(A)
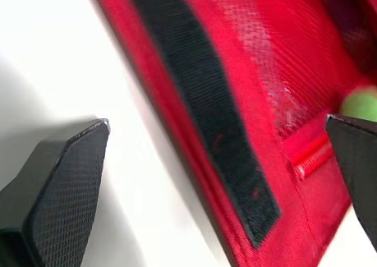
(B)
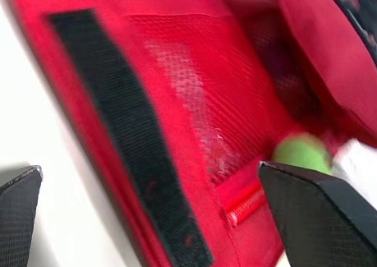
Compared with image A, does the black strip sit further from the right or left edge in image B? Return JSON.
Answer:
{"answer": "right"}
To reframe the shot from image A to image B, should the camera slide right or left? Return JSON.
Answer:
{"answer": "right"}
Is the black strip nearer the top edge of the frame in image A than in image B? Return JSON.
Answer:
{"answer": "yes"}
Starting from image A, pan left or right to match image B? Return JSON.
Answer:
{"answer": "right"}
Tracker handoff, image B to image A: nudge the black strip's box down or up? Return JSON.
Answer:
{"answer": "up"}
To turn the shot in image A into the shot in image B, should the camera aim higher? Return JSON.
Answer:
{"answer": "yes"}
